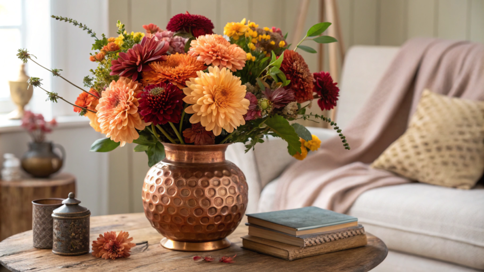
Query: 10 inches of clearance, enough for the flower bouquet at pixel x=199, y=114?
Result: no
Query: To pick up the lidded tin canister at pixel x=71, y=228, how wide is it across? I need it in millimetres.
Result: 66 millimetres
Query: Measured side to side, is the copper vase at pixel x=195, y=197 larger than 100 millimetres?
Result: yes
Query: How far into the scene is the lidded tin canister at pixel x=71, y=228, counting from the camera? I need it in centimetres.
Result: 138.4 centimetres
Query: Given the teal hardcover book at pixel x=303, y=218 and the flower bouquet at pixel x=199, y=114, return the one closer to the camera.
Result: the flower bouquet
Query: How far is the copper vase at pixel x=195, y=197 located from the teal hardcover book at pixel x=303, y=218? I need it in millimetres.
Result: 245 millimetres
